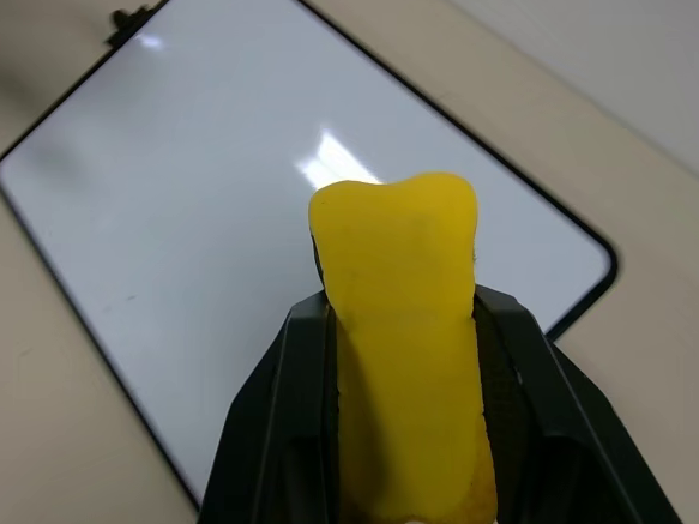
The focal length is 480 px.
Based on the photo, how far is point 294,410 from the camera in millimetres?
65

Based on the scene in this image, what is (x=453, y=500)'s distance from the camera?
0.267ft

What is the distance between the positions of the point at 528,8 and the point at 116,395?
0.281 metres

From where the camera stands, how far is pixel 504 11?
0.784 ft

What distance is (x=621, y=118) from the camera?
214 mm

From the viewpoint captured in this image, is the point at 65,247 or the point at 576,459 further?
the point at 65,247

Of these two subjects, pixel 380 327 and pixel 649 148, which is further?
pixel 649 148

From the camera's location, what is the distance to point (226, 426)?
6.5 cm

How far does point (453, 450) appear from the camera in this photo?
3.27 inches

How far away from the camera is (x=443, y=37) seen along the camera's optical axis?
0.784ft

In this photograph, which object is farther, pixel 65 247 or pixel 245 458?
pixel 65 247

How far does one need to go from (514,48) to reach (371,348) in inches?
8.05

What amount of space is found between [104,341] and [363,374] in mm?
194

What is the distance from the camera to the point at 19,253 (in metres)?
0.263

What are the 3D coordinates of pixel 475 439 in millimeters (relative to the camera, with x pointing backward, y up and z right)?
(-83, -31, 22)

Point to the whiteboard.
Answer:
(216, 179)

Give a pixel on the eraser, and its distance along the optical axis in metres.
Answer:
(399,336), 0.088 metres

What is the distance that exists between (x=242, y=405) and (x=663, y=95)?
0.236 meters

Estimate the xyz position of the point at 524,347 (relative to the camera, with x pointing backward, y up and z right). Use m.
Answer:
(-0.075, -0.013, 0.028)
